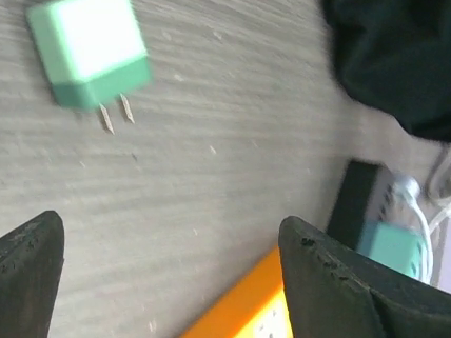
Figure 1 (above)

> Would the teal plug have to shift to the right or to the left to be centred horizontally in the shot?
Right.
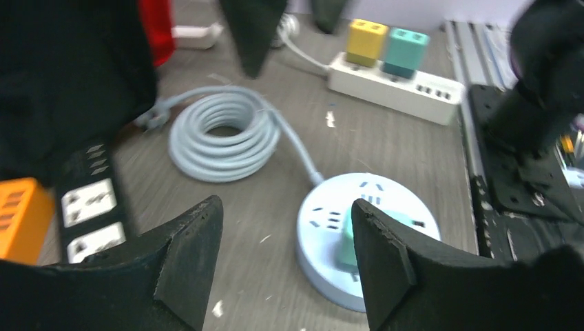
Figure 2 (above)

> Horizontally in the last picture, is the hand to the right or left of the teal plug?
Left.
